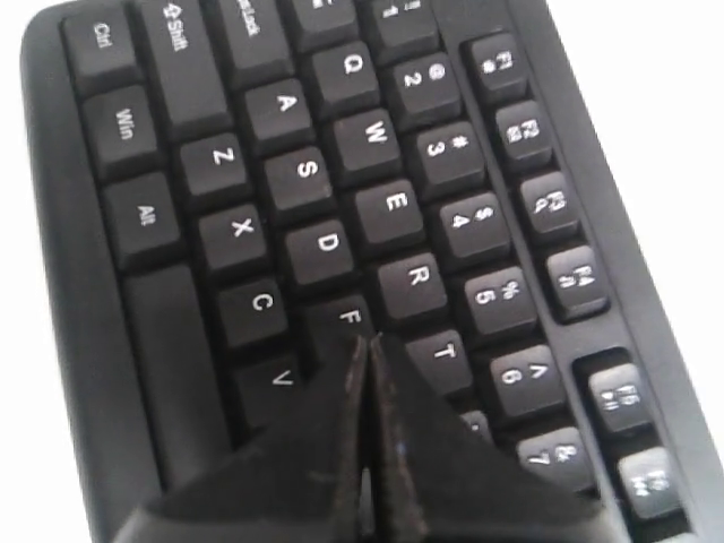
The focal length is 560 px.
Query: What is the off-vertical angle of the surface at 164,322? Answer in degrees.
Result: ~84 degrees
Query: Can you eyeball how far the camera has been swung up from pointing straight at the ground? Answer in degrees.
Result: ~8 degrees
